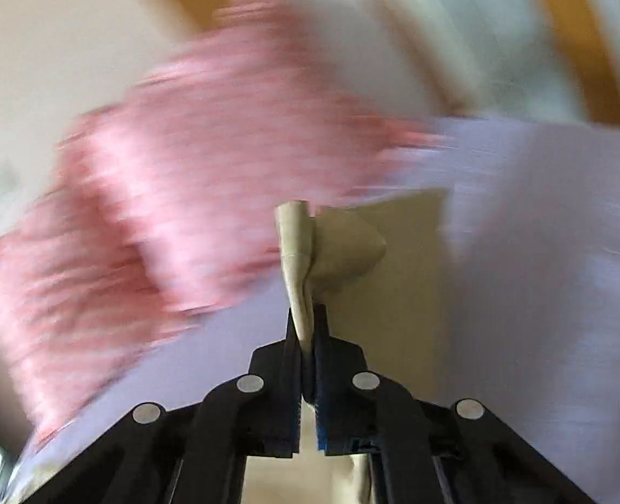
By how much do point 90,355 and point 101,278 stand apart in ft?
0.474

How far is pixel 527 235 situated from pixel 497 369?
0.110 m

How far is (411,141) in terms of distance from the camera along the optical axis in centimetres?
45.5

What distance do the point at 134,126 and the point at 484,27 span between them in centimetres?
106.0

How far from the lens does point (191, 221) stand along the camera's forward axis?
42.9cm

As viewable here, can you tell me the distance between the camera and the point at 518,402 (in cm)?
12.9

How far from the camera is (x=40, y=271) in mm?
492

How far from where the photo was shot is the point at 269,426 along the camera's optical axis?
71 millimetres

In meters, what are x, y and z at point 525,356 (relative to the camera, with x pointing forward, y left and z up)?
(0.145, -0.115, -0.057)

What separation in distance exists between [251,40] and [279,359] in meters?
0.492

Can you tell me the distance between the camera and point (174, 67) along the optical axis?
436mm

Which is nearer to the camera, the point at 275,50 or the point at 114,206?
the point at 275,50

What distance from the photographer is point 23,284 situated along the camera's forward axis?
1.615 ft

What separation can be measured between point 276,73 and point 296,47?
84 millimetres

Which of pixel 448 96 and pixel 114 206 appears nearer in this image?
pixel 114 206

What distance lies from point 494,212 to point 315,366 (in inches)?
9.11

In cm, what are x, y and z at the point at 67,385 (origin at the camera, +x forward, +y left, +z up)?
(46.3, 44.6, -25.5)

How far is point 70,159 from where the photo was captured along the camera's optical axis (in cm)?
50.5

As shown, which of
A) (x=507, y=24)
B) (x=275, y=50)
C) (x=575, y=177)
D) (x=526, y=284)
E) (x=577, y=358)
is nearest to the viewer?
(x=577, y=358)

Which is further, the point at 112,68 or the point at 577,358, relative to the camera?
the point at 112,68

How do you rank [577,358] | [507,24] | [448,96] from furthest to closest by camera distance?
[507,24]
[448,96]
[577,358]

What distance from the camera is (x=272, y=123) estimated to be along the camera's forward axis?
0.418 metres

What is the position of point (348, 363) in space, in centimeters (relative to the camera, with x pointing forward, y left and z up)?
(9.2, -1.1, -3.2)
